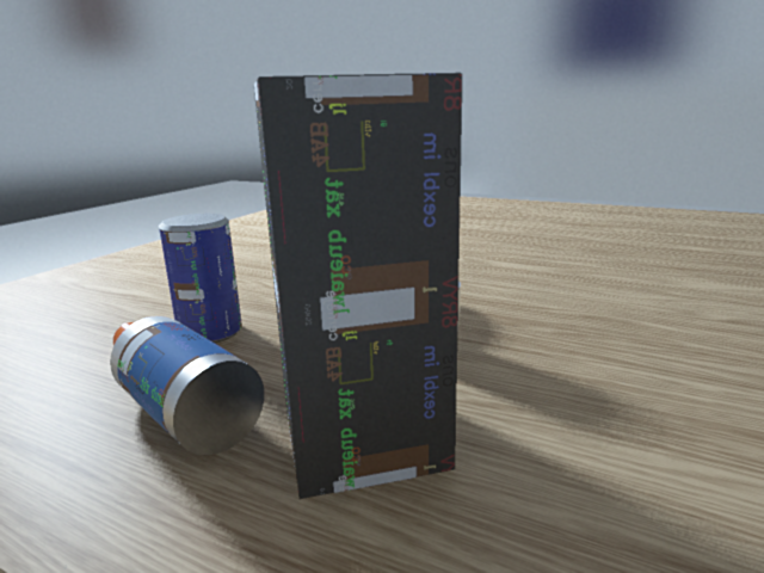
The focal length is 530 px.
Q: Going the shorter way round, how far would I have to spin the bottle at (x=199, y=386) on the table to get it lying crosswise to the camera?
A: Approx. 46°.
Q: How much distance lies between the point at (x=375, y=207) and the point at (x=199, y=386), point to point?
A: Approx. 17.0 cm.
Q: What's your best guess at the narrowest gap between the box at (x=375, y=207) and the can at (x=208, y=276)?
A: Approx. 15.3 cm.
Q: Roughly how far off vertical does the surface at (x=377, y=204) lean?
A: Approx. 0°.
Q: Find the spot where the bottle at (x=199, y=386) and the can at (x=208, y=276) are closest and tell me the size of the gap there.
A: Approx. 4.7 cm.
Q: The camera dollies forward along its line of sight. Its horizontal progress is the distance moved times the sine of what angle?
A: Approx. 71°.
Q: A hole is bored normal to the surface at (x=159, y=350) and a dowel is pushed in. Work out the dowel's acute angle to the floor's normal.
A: Approx. 26°.
